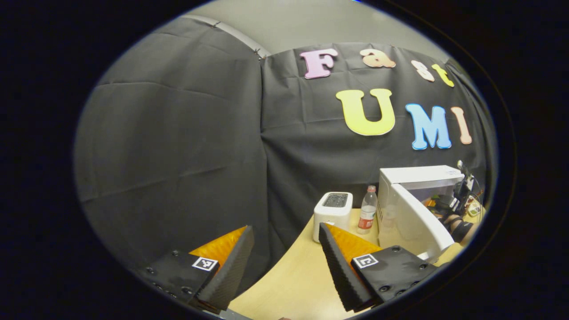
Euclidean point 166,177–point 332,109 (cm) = 90.4
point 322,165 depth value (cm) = 77.8
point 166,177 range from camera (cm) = 37.9
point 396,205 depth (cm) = 31.5
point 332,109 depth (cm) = 75.1
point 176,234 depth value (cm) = 36.0
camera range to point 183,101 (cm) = 43.4
